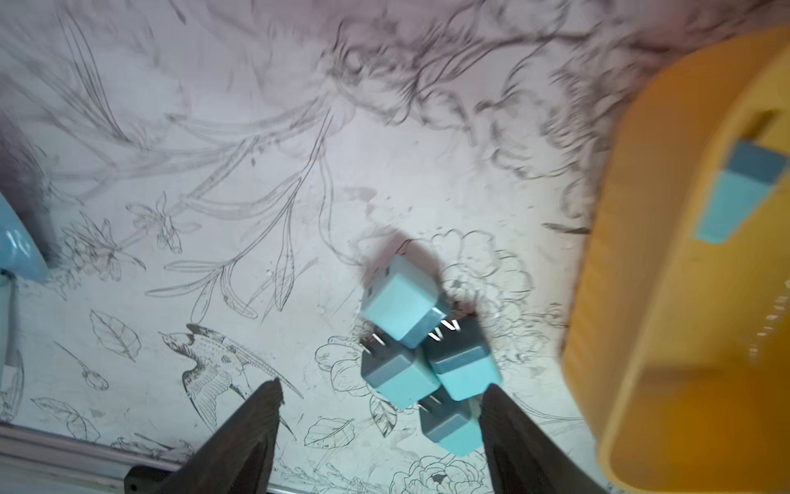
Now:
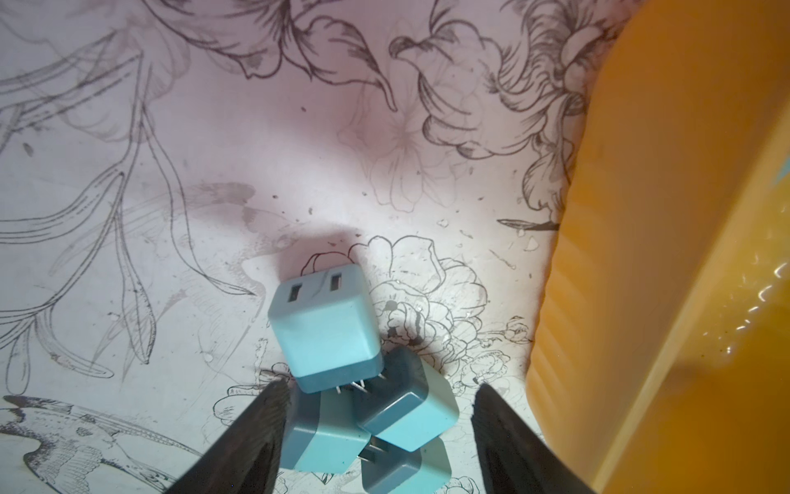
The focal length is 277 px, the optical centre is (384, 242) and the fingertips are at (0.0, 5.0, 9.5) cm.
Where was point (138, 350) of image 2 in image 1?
[278, 299]
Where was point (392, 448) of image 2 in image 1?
[447, 401]
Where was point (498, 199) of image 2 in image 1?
[543, 208]
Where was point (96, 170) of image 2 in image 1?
[286, 175]
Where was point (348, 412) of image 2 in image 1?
[420, 361]
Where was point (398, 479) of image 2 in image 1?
[452, 427]
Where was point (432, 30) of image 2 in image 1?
[504, 96]
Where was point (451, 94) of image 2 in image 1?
[513, 136]
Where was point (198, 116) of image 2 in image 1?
[352, 146]
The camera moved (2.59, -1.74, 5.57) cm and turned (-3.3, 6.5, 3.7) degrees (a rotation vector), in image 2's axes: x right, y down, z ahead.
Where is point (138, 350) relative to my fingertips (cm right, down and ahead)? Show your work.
Match in image 1: (278, 299)
Lens distortion: small
Without the rotation = (278, 299) rotated by (3.3, -6.5, -3.7) degrees = (245, 293)
Disparity in x = 245 − 138 = 107 px
Pixels from centre = 245 − 384 = -139 px
Depth = (focal length × move right − pixels from centre × move ahead) / disparity = (277 × 2.59 − (-139) × 5.57) / 107 = (717.43 − (-774.23)) / 107 = 1491.66 / 107 = 13.9 cm
Right of the camera ≈ -12.3 cm
Down from the camera ≈ 5.1 cm
Offset = (right, down, depth) − fingertips = (-12.3, 5.1, 13.9) − (0.0, 5.0, 9.5) = (-12.3, 0.1, 4.4) cm
Is that point where the fingertips would close? no
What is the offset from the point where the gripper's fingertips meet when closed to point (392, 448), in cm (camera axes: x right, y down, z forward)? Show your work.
Match in image 1: (447, 401)
Lens distortion: small
Without the rotation = (447, 401) rotated by (3.3, -6.5, -3.7) degrees = (422, 374)
Disparity in y = 374 − 448 = -74 px
Pixels from centre = 374 − 242 = 132 px
Depth = (focal length × move down − pixels from centre × move ahead) / disparity = (277 × (-1.74) − 132 × 5.57) / (-74) = (-481.98 − 735.24) / (-74) = -1217.22 / (-74) = 16.4 cm
Right of the camera ≈ 0.5 cm
Down from the camera ≈ 11.4 cm
Offset = (right, down, depth) − fingertips = (0.5, 11.4, 16.4) − (0.0, 5.0, 9.5) = (0.5, 6.4, 6.9) cm
Is that point where the fingertips would close? no
